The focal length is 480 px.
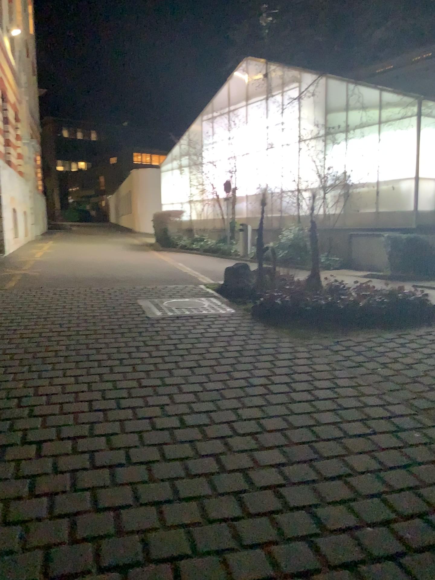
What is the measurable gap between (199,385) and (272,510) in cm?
167

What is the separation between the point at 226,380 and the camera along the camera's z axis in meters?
4.01

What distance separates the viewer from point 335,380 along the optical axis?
4016 millimetres

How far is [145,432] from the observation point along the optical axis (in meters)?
3.04

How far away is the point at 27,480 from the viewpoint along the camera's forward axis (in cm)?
248

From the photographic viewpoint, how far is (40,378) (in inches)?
156

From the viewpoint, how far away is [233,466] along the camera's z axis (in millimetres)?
2668

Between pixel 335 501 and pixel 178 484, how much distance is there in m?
0.79

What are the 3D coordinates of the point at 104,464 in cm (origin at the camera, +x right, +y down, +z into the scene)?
(-62, 100, 264)

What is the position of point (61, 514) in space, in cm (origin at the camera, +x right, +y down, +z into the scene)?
(-72, 106, 221)

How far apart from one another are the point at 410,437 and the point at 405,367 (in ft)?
4.62

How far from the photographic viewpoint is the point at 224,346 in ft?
16.3

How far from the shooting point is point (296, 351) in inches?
191

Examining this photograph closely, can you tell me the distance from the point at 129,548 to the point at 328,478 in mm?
1119

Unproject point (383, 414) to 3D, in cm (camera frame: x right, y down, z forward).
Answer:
(116, 91, 335)

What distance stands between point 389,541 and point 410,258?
3123 millimetres

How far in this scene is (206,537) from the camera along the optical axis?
2.08m
